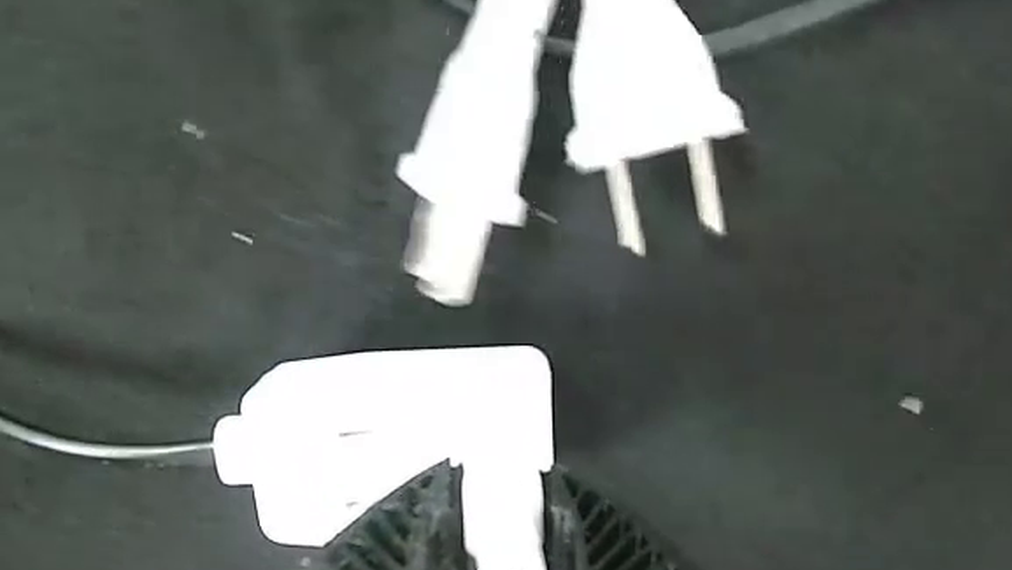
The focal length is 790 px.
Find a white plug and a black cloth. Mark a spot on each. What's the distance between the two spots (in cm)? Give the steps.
White plug: pixel (465, 163), depth ≈ 13.1 cm
Black cloth: pixel (925, 190), depth ≈ 13.4 cm
Offset in the image plane ≈ 7.7 cm
Depth offset = 13.4 − 13.1 = 0.3 cm
Straight-line distance = √(offset in the image plane² + depth offset²) = √(7.7² + 0.3²) = 7.7 cm
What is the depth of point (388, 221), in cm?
13.8
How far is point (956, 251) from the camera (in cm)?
13.8
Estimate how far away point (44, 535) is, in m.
0.168
